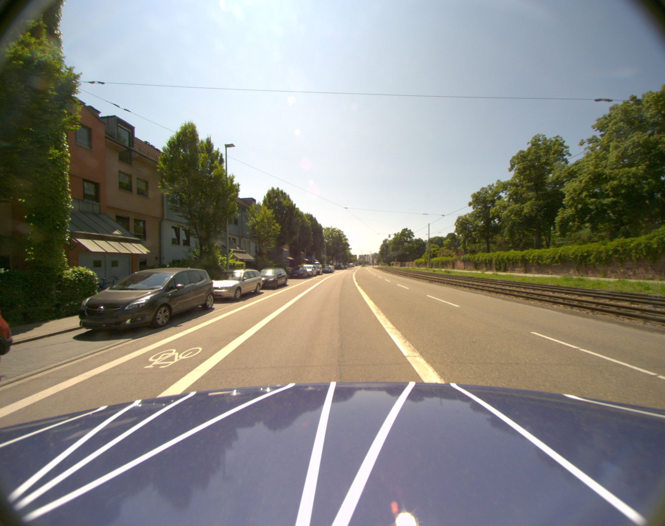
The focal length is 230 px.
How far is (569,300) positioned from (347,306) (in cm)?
1106

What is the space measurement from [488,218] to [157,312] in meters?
47.5

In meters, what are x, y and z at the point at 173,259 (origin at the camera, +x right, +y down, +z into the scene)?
(-12.64, -0.49, 18.46)

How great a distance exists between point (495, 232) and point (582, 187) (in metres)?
20.8

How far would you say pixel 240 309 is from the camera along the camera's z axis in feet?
31.9

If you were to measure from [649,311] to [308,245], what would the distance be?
131 ft

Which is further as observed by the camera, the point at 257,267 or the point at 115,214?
the point at 257,267

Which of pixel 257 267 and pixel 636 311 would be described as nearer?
pixel 636 311

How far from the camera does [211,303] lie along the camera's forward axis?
9142 mm

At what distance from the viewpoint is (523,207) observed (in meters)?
30.7

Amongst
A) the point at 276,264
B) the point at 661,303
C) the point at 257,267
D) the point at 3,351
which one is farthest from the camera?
the point at 276,264

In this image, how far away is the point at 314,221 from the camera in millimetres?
55918

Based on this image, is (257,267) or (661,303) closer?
(661,303)

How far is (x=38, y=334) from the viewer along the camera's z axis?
6.04m

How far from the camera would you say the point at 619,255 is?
58.4 feet

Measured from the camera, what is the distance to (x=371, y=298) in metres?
11.8

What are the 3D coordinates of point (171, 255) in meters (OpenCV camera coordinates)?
(-12.68, -0.76, 18.24)

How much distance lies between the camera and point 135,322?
5.68 m

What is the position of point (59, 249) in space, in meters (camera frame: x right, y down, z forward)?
(-8.51, -0.51, 7.25)

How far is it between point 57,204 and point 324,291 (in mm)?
11318

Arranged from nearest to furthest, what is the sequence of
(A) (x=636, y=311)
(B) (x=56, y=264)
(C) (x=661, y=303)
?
1. (B) (x=56, y=264)
2. (A) (x=636, y=311)
3. (C) (x=661, y=303)

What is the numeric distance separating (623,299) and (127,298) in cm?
1974

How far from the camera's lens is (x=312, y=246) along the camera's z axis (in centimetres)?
5399
